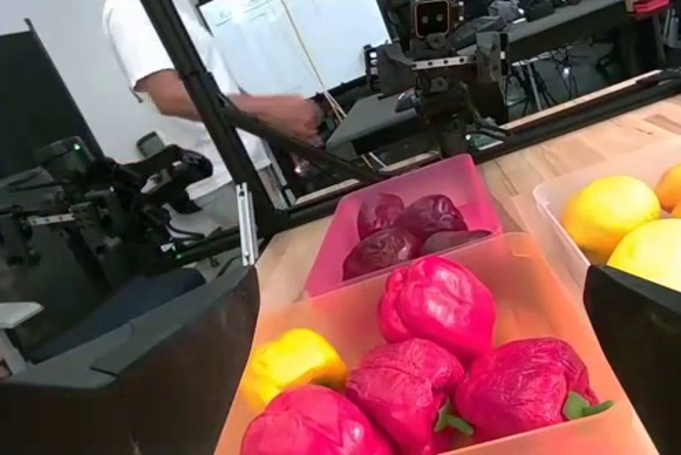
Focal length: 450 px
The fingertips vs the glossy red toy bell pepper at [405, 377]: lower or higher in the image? The fingertips are higher in the image.
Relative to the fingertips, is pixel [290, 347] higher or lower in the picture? Pixel [290, 347] is lower in the picture.
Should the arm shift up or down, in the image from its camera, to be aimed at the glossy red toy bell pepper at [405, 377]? Direction: down.
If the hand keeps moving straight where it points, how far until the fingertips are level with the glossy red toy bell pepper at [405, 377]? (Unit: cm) Around 11.7 cm forward.
